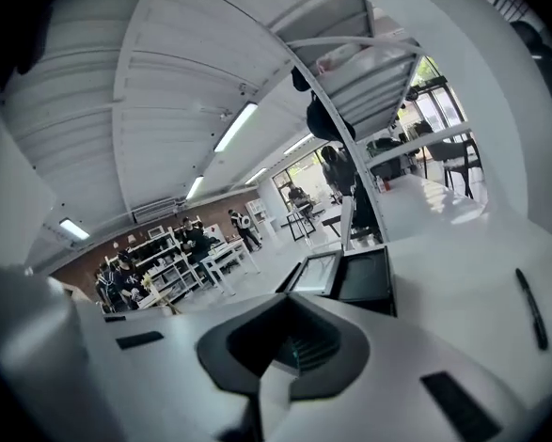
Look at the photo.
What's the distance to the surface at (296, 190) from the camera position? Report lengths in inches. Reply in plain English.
Measured from the camera, the surface at (296, 190) is 166.5 inches away.
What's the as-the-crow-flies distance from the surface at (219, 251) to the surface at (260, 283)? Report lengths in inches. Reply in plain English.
A string stretched from the surface at (219, 251) to the surface at (260, 283) would measure 35.9 inches.
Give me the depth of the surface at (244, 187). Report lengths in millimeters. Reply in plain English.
From the lens, the surface at (244, 187) is about 5347 millimeters away.
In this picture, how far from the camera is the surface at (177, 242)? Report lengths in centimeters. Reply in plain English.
The surface at (177, 242) lies at roughly 365.4 centimeters from the camera.
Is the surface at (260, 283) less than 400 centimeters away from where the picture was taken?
yes
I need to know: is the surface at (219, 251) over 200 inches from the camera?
no
